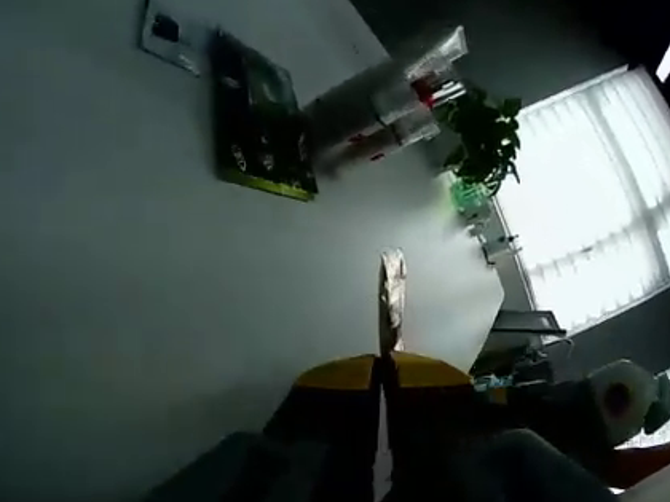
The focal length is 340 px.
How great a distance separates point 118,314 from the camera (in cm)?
12.2

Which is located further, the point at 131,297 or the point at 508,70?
the point at 508,70

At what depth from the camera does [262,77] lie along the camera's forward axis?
0.898ft

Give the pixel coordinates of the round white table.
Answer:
[53, 265]

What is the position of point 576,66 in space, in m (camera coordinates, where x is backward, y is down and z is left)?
(-1.860, -1.424, -1.910)

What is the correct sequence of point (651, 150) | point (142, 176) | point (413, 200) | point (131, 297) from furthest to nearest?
point (651, 150)
point (413, 200)
point (142, 176)
point (131, 297)

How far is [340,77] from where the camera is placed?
498 millimetres

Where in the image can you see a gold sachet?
(390, 297)

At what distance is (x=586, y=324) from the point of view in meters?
1.909

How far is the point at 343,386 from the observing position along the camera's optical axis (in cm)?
9.0

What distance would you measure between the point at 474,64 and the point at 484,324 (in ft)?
7.736

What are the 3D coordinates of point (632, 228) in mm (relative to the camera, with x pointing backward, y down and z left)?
(-1747, -70, -2151)

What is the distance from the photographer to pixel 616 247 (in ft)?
5.956

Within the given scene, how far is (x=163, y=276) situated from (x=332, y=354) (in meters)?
0.140

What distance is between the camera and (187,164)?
0.600 ft

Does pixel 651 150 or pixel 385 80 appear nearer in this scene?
pixel 385 80

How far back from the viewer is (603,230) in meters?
1.873

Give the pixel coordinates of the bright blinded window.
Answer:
[611, 201]

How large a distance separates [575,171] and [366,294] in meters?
2.479

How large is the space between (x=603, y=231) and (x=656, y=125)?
1050 millimetres
